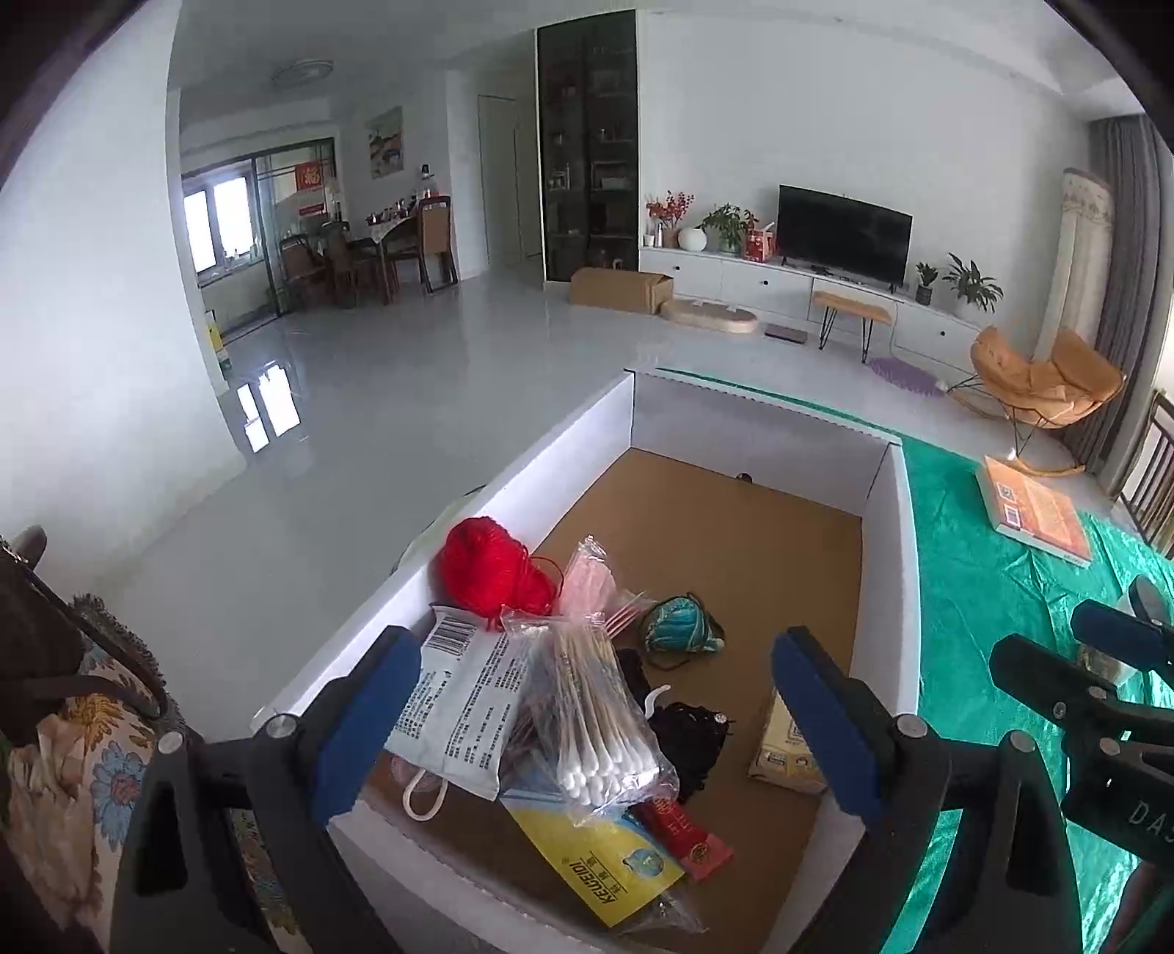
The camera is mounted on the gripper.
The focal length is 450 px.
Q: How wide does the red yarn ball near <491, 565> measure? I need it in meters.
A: The true width of the red yarn ball near <491, 565> is 0.077 meters.
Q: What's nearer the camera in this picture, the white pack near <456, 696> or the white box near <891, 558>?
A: Of the white pack near <456, 696> and the white box near <891, 558>, nearest the camera position is the white pack.
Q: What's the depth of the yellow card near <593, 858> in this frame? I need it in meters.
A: From the viewpoint of this photo, the yellow card near <593, 858> is 0.174 meters away.
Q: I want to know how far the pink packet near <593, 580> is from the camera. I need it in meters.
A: The pink packet near <593, 580> appears at a camera distance of 0.338 meters.
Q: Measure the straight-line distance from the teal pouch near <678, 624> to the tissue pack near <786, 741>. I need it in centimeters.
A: A straight line from the teal pouch near <678, 624> to the tissue pack near <786, 741> would be 11.8 centimeters long.
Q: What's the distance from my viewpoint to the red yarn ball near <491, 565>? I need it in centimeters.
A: In camera coordinates, the red yarn ball near <491, 565> has a depth of 27.6 centimeters.
